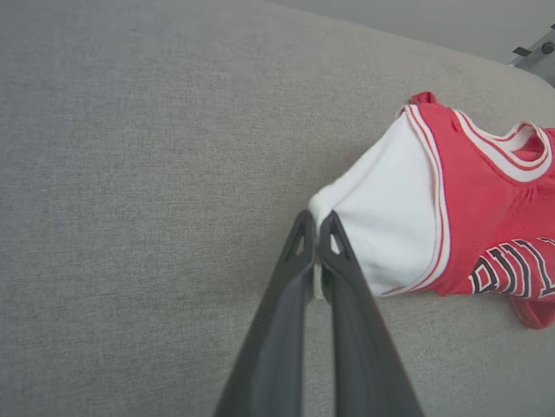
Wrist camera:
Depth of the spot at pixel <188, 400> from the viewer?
17.4 centimetres

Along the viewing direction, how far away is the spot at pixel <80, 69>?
21.9 centimetres

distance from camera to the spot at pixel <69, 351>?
16.6 centimetres

